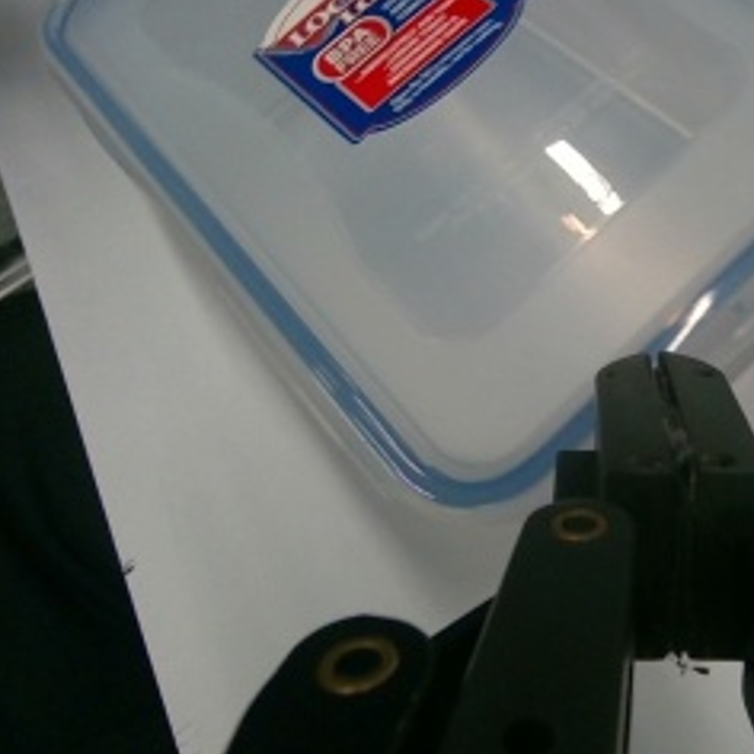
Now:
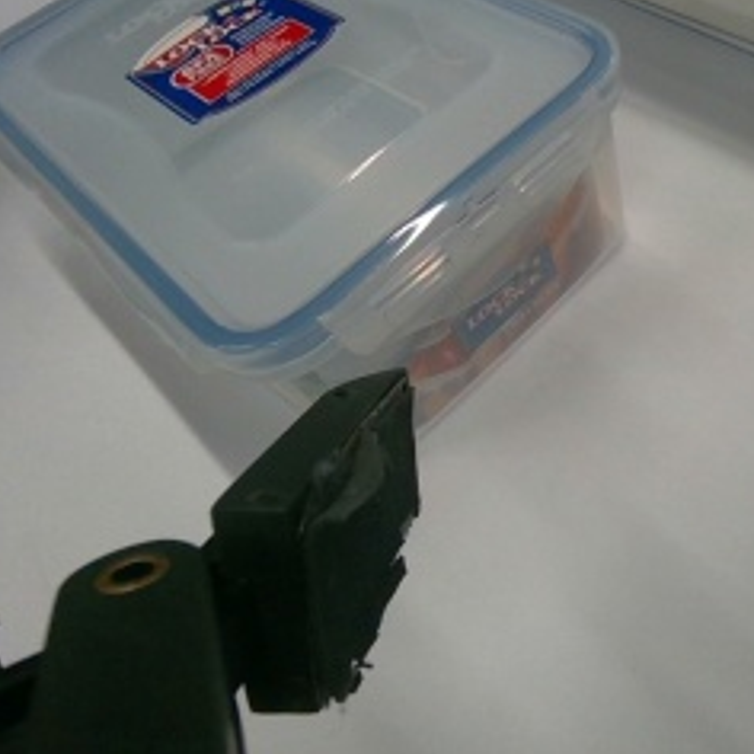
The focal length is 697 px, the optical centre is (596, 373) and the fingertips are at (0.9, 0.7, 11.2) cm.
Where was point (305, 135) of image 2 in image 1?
[508, 173]
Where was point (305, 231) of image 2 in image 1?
[528, 324]
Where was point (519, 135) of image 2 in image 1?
out of view
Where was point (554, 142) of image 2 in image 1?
out of view
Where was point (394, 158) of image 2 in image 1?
[640, 215]
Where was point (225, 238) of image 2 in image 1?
[419, 329]
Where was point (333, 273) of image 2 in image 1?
[573, 391]
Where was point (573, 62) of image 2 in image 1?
out of view
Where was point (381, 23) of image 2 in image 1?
out of view
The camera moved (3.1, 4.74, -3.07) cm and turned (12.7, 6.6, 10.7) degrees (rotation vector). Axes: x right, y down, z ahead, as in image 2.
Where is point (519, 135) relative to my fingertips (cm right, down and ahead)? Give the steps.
In image 1: out of view, so can't triangulate
Depth ~ 15.9 cm
Right of the camera = (x - centre x) * depth / focal length = (519 - 596) * 15.9 / 697 = -1.8 cm
Down from the camera = (y - centre y) * depth / focal length = (135 - 373) * 15.9 / 697 = -5.4 cm
Offset = (right, down, depth) - fingertips = (-1.8, -5.4, 15.9) - (0.9, 0.7, 11.2) = (-2.7, -6.1, 4.7) cm
Would the fingertips close on that exact spot? no
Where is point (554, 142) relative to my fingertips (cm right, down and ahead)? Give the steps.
In image 1: out of view, so can't triangulate
Depth ~ 16.2 cm
Right of the camera = (x - centre x) * depth / focal length = (554 - 596) * 16.2 / 697 = -1.0 cm
Down from the camera = (y - centre y) * depth / focal length = (142 - 373) * 16.2 / 697 = -5.4 cm
Offset = (right, down, depth) - fingertips = (-1.0, -5.4, 16.2) - (0.9, 0.7, 11.2) = (-1.9, -6.1, 5.0) cm
Would the fingertips close on that exact spot? no
